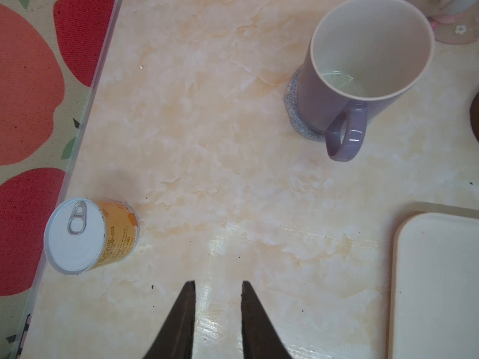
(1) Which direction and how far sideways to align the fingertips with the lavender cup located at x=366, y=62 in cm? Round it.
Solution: Approximately 16cm to the right.
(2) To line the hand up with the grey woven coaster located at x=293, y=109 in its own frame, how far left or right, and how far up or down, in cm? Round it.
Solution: Move 10cm to the right and 5cm up.
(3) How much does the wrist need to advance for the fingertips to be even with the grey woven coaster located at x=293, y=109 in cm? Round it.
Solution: Around 20cm forward.
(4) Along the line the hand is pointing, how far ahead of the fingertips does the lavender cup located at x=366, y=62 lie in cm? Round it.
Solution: 18cm ahead.
